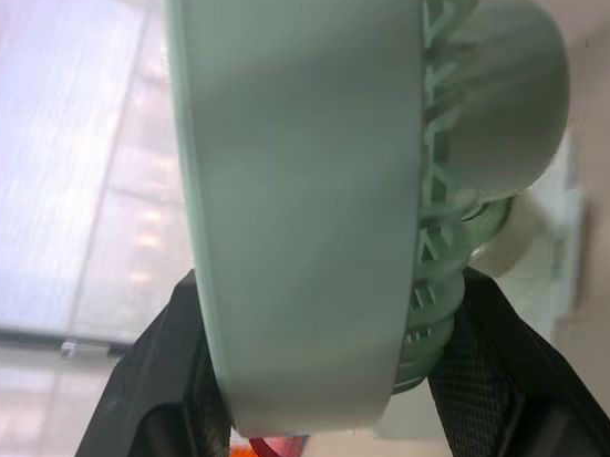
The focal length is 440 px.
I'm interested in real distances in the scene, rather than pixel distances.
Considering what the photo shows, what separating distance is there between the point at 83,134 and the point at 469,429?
83.9 cm

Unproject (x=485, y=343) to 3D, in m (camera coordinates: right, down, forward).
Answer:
(0.027, 0.017, 0.064)

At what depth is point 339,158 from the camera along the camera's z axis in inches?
2.24

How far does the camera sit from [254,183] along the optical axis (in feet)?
0.184

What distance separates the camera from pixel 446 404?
0.248 feet

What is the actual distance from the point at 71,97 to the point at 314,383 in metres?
0.838

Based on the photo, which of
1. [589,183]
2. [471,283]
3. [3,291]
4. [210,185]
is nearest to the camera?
[210,185]

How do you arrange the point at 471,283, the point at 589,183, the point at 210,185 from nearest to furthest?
the point at 210,185 → the point at 471,283 → the point at 589,183

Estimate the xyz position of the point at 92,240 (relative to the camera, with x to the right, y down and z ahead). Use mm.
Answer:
(-383, 22, 776)

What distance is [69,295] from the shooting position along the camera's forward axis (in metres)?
0.748

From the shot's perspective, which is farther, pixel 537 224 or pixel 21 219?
pixel 21 219

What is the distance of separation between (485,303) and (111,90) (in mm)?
860

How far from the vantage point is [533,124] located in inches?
3.17

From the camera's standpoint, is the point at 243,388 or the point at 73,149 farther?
the point at 73,149

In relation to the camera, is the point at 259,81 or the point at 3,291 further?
the point at 3,291

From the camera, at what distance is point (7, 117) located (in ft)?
2.301

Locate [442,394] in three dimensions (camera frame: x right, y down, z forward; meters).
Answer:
(0.025, 0.030, 0.077)

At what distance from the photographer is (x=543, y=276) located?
0.809 ft

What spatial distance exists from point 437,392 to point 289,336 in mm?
36

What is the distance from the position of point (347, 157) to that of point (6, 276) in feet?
2.684

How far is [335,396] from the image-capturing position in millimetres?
66

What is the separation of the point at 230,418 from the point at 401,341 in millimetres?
31

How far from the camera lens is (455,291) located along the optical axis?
2.57 inches
